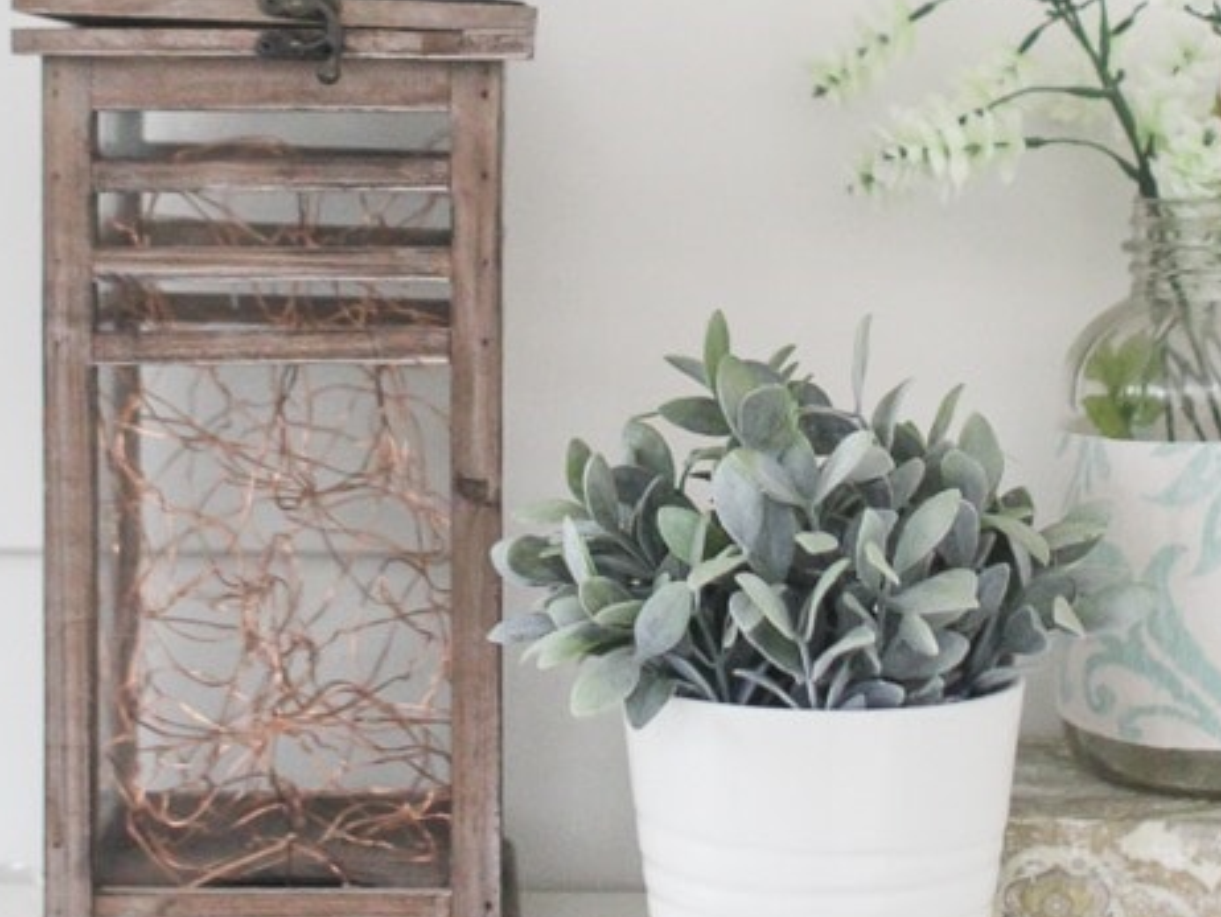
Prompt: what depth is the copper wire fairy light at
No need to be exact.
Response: 41 inches.

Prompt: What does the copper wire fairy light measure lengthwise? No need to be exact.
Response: 9 inches.

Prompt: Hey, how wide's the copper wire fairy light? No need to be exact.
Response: 4 inches.

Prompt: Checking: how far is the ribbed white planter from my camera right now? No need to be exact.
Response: 36 inches.

